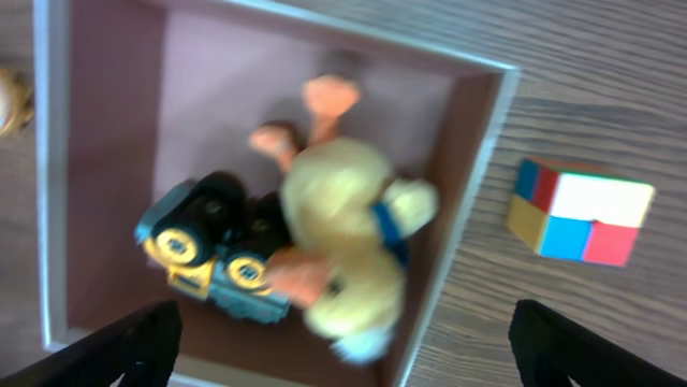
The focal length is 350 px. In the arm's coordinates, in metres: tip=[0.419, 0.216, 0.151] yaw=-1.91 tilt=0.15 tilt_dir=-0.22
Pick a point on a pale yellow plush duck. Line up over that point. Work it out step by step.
Pale yellow plush duck: at (345, 237)
Going straight down, the gripper lands at: (344, 208)
Offset right in the picture ≈ 0.000 m
Offset up in the picture ≈ -0.013 m
Picture right, in the arm's axes = (cos(yaw), sin(yaw)) = (cos(-1.91), sin(-1.91)) = (-0.333, -0.943)
Picture up, in the arm's axes = (-sin(yaw), cos(yaw)) = (0.943, -0.333)
Move = offset right × picture right + offset up × picture up = 0.000 × (-0.333, -0.943) + (-0.013) × (0.943, -0.333) = (-0.012, 0.004) m
New position = tip + move = (0.419, 0.216) + (-0.012, 0.004) = (0.407, 0.220) m
Length of the move = √((-0.012)² + 0.004²) = 0.013 m
Lined up already (within 0.02 m)? 0.013 < 0.02, so yes
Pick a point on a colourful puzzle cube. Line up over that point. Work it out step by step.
Colourful puzzle cube: at (579, 211)
Going straight down, the gripper lands at: (344, 208)
Offset right in the picture ≈ 0.129 m
Offset up in the picture ≈ -0.002 m
Picture right, in the arm's axes = (cos(yaw), sin(yaw)) = (cos(-1.91), sin(-1.91)) = (-0.333, -0.943)
Picture up, in the arm's axes = (-sin(yaw), cos(yaw)) = (0.943, -0.333)
Move = offset right × picture right + offset up × picture up = 0.129 × (-0.333, -0.943) + (-0.002) × (0.943, -0.333) = (-0.045, -0.121) m
New position = tip + move = (0.419, 0.216) + (-0.045, -0.121) = (0.374, 0.095) m
Length of the move = √((-0.045)² + (-0.121)²) = 0.129 m
Lined up already (within 0.02 m)? 0.129 ≥ 0.02, so no
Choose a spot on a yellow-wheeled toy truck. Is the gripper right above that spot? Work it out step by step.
Yellow-wheeled toy truck: at (210, 253)
Going straight down, the gripper lands at: (344, 208)
Offset right in the picture ≈ -0.077 m
Offset up in the picture ≈ -0.029 m
Picture right, in the arm's axes = (cos(yaw), sin(yaw)) = (cos(-1.91), sin(-1.91)) = (-0.333, -0.943)
Picture up, in the arm's axes = (-sin(yaw), cos(yaw)) = (0.943, -0.333)
Move = offset right × picture right + offset up × picture up = -0.077 × (-0.333, -0.943) + (-0.029) × (0.943, -0.333) = (-0.002, 0.082) m
New position = tip + move = (0.419, 0.216) + (-0.002, 0.082) = (0.417, 0.298) m
Length of the move = √((-0.002)² + 0.082²) = 0.082 m
Lined up (within 0.02 m)? 0.082 ≥ 0.02, so no
